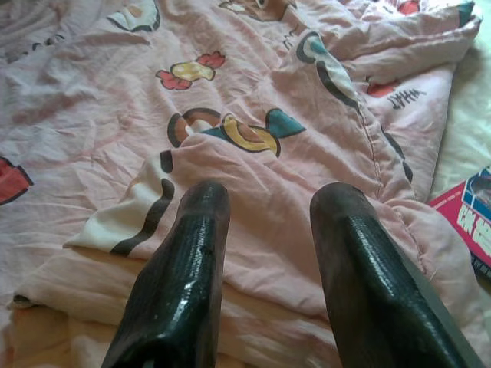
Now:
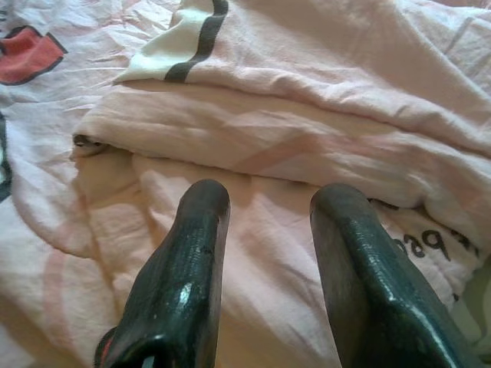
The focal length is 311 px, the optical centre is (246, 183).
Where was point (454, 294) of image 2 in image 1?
out of view
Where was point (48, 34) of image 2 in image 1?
[19, 166]
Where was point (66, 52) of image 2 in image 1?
[32, 184]
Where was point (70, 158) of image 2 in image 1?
[8, 307]
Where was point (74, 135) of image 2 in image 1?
[15, 294]
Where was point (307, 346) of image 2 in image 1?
out of view
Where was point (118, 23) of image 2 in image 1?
[87, 160]
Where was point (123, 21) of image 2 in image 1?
[91, 160]
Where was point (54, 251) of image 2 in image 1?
out of view
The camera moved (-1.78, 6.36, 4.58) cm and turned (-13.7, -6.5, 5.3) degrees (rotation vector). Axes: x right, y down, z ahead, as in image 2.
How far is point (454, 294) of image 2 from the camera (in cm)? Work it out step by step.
Match in image 1: out of view, so can't triangulate
Depth ≈ 16.4 cm
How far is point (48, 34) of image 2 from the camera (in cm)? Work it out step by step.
Match in image 1: (19, 166)
Lens distortion: small
Without the rotation = (19, 166) rotated by (13.7, 6.5, -5.3) degrees = (59, 112)
Parallax in y = 112 - 34 = 78 px
Pixels from centre = 112 - 183 = -71 px
Depth = (focal length · move down - pixels from centre · move ahead) / parallax = (311 · 6.36 - (-71) · 4.58) / 78 = (1977.96 - (-325.18)) / 78 = 2303.14 / 78 = 29.5 cm
